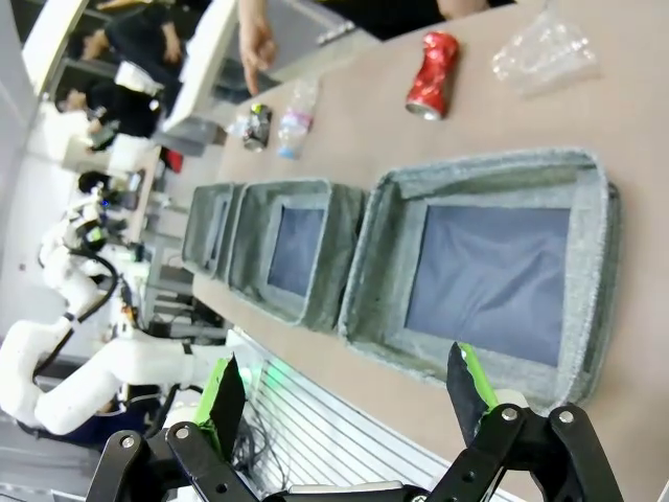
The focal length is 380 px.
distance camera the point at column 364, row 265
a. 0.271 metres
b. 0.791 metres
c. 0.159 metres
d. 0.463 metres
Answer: d. 0.463 metres
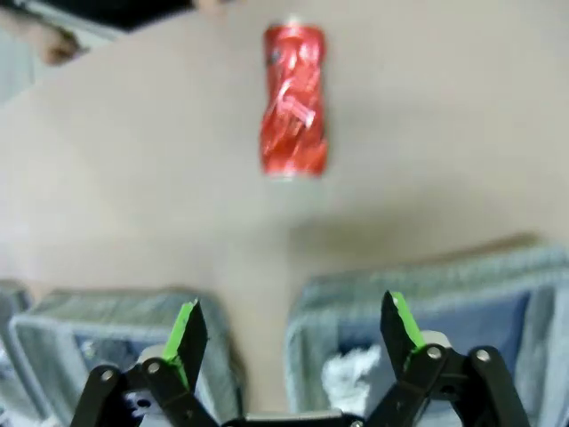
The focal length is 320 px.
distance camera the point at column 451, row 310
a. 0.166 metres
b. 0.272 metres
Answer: b. 0.272 metres
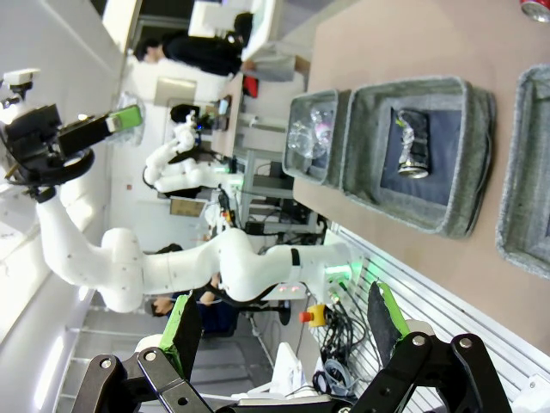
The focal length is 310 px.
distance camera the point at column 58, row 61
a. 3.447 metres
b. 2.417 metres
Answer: b. 2.417 metres
